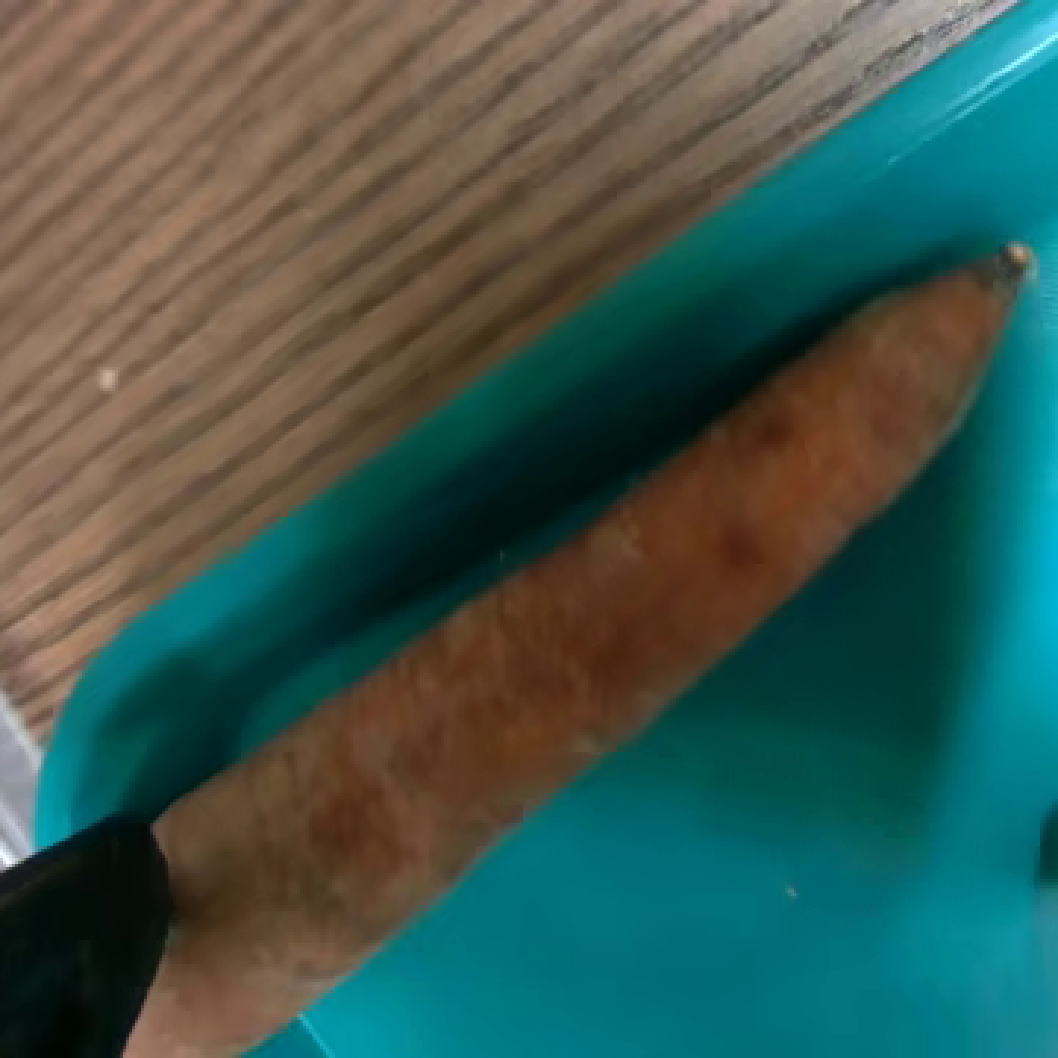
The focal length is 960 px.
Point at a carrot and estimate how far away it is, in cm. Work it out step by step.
Location: (318, 841)
Opposite edges: (518, 571), (639, 726)
Size in pixels = √((639 - 518)² + (726 - 571)²) = 197 px
Physical size ≈ 1.8 cm
Distance from the camera = focal length × physical size / size in pixels = 960 × 1.8 / 197 = 8.8 cm
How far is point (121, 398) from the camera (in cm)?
11.4
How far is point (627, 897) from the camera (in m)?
0.116
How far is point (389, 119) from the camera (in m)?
0.098
